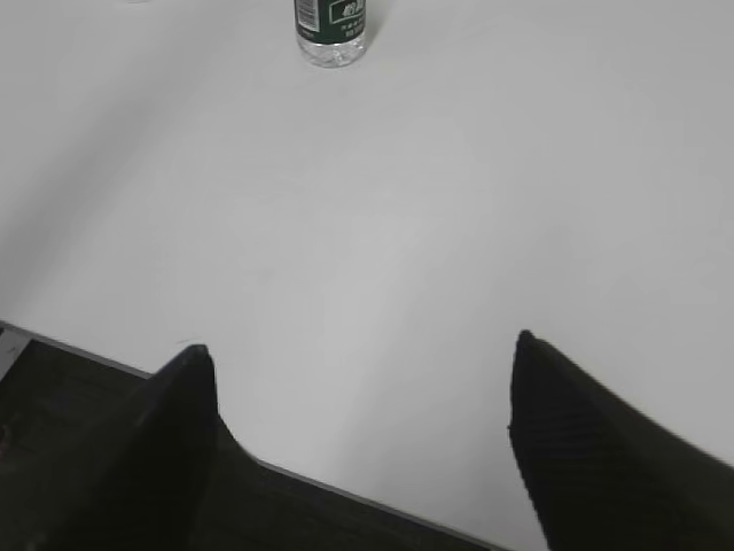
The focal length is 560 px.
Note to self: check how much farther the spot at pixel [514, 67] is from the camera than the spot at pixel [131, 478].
Looks like 42.0 cm.
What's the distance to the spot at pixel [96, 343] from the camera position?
Roughly 34.8 cm.
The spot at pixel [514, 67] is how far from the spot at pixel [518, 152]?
Estimated: 10.3 cm.
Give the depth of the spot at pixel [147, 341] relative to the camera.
The spot at pixel [147, 341] sits about 34.9 cm away.
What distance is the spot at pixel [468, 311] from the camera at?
About 36.3 cm.
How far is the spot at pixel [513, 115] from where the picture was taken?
The depth is 46.4 cm.
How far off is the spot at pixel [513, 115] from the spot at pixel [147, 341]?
Just about 32.6 cm.
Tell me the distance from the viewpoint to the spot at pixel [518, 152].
44.1 cm or so.
